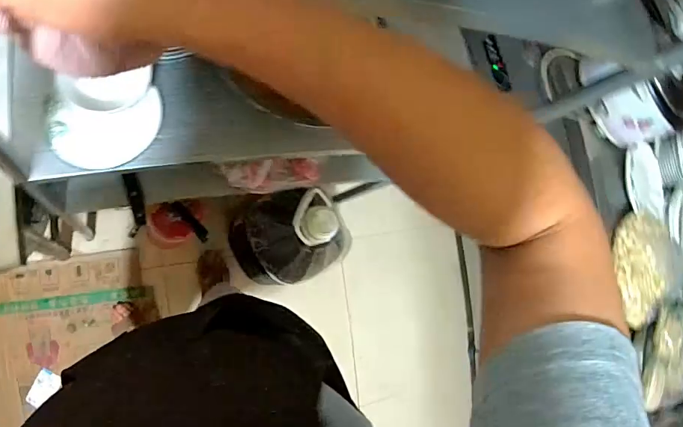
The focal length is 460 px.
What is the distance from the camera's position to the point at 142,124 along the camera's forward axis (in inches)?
21.43

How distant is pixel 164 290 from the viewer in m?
1.291

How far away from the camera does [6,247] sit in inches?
19.93

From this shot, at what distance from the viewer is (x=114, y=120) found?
532 mm

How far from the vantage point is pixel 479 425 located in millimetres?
190

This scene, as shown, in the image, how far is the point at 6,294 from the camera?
106.8cm

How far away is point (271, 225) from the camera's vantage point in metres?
1.099

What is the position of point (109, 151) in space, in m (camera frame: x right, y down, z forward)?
(-0.291, -0.082, 0.527)

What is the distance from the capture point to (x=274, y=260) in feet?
3.702

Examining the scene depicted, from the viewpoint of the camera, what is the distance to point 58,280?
3.726ft
